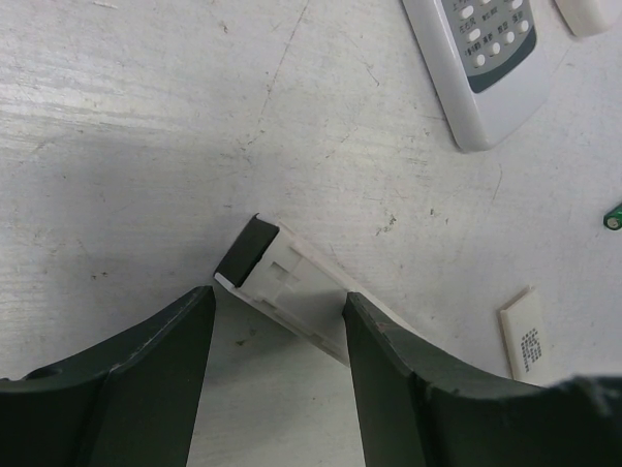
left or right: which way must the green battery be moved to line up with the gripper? left
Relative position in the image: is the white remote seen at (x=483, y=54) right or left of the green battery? left
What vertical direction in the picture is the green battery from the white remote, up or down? down
